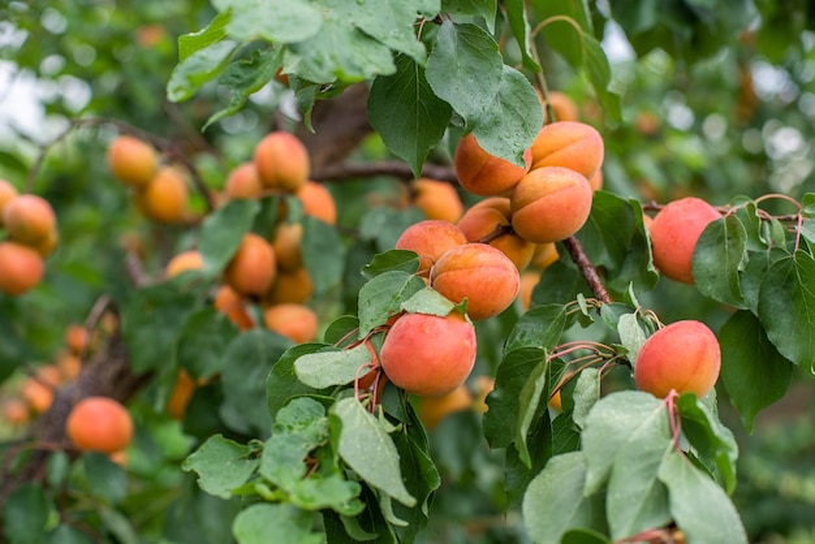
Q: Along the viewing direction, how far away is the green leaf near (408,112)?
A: Approx. 72.0cm.
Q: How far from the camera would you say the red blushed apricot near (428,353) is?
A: Approx. 64.2cm.
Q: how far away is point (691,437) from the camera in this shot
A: Approx. 59.8cm.
